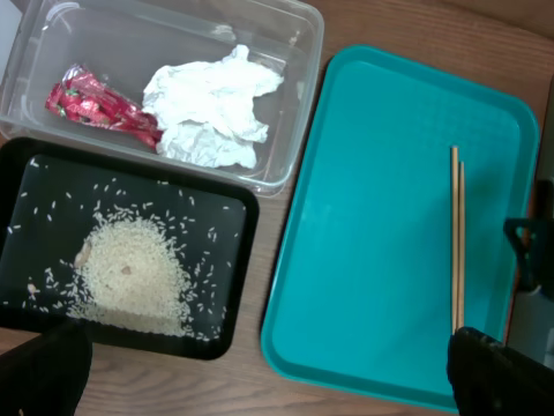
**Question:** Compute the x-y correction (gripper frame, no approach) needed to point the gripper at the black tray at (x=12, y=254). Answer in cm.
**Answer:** left by 27.8 and down by 14.7

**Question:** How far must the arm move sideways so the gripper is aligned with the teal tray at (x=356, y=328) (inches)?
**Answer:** right by 4.1

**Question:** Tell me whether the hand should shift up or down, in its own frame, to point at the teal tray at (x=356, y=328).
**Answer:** down

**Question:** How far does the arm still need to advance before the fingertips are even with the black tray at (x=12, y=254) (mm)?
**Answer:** 266

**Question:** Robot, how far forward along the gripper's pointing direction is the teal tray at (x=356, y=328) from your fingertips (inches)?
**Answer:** 10.9

